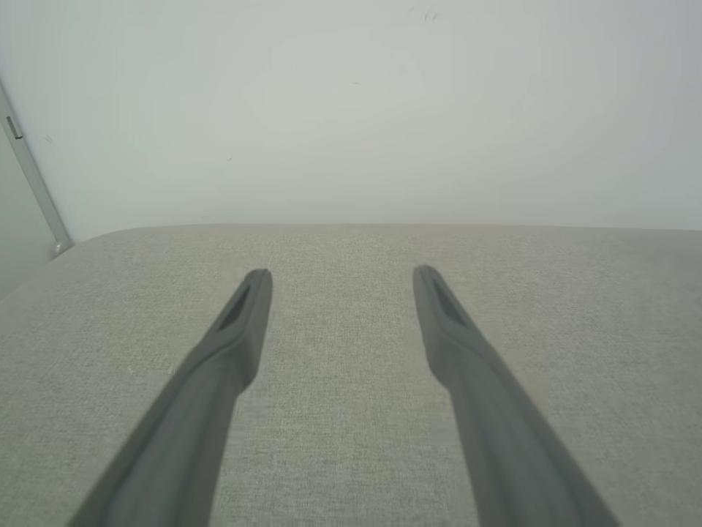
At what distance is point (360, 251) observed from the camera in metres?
0.42

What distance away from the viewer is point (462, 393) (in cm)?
7.1

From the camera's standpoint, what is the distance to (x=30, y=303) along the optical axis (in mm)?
355

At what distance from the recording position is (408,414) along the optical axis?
9.44 inches

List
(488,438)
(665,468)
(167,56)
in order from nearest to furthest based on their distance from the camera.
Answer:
(488,438), (665,468), (167,56)

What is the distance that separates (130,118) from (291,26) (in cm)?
30.1

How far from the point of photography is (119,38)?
0.51m

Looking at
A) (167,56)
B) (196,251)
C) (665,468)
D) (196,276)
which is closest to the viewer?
(665,468)

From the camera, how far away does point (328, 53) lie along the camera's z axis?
51.8 centimetres

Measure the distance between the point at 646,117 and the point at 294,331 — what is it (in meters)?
0.66

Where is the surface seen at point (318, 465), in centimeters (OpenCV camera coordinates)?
(-1.9, 11.9, 21.5)

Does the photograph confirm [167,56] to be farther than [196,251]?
Yes

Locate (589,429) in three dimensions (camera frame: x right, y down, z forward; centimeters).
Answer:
(15.4, 10.8, 22.8)

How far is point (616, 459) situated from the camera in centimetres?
21.3

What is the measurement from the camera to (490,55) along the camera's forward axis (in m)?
0.51

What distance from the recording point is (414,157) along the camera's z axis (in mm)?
600

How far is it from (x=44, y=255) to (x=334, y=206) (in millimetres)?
543

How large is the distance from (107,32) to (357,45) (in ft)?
1.20

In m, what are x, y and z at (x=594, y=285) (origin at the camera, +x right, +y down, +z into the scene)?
(0.245, 0.023, 0.352)

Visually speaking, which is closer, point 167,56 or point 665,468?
point 665,468

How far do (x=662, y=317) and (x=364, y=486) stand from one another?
0.992 feet

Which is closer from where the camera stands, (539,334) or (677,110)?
(539,334)

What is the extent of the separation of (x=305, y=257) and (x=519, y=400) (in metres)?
0.35
